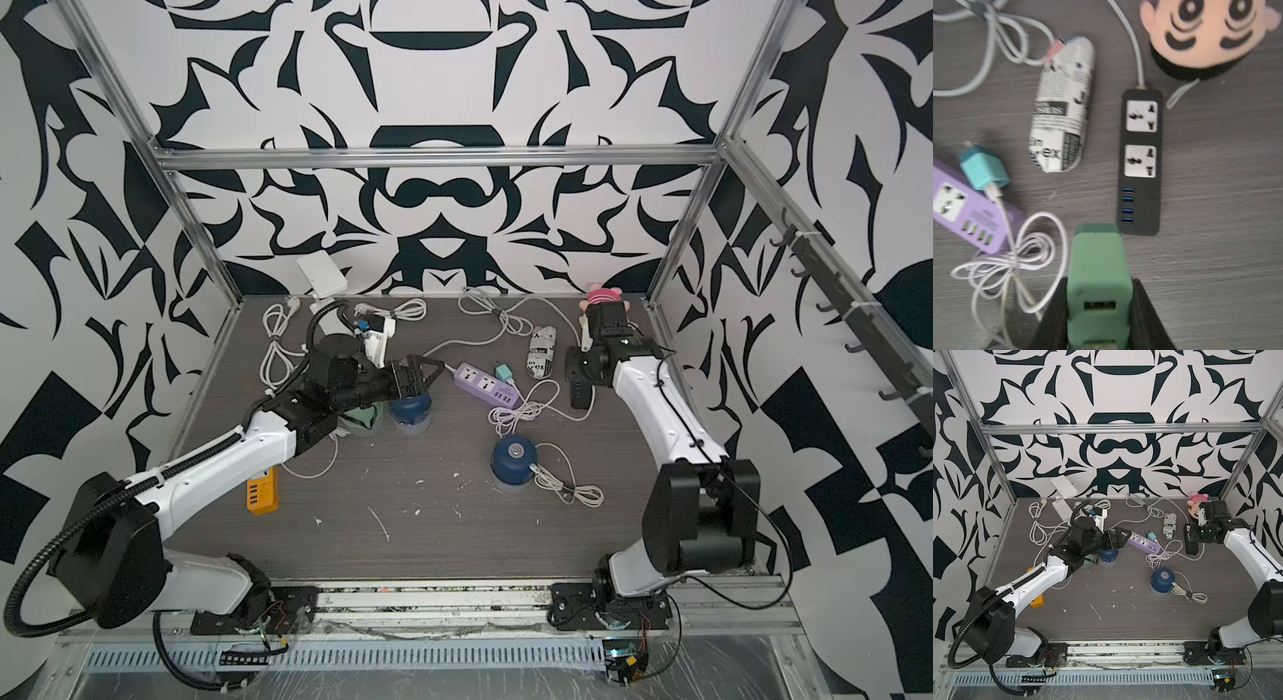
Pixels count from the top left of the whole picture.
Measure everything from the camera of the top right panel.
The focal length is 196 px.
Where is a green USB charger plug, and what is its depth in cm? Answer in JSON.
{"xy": [1098, 267], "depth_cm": 7.5}
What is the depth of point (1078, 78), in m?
0.23
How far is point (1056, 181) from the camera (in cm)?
25.8
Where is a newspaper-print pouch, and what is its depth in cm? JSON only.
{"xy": [1062, 106], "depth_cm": 22.7}
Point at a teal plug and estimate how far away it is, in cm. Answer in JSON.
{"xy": [985, 169], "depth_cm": 22.2}
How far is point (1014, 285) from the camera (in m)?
0.25
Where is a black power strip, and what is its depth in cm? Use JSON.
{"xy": [1139, 161], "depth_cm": 22.5}
